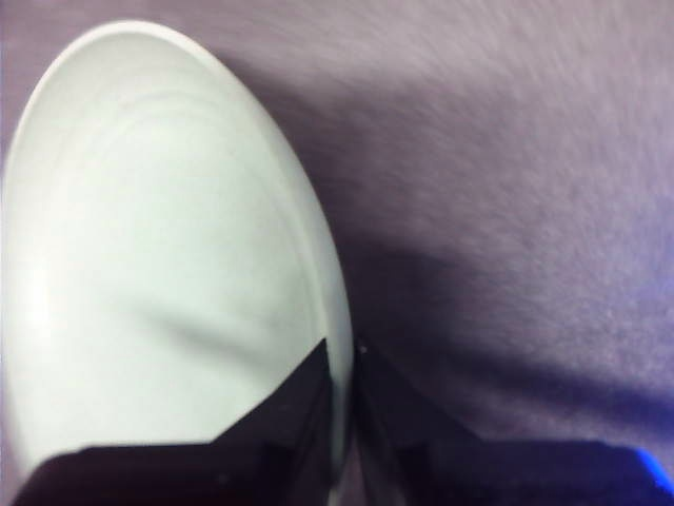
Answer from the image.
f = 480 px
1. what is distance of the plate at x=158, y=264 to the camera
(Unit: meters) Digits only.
0.193
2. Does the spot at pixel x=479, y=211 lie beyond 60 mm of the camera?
Yes.
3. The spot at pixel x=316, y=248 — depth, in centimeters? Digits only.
15.9
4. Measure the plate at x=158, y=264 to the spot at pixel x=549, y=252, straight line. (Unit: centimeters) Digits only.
14.5
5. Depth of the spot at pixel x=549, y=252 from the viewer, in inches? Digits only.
5.2
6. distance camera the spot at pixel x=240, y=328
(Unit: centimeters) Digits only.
17.6
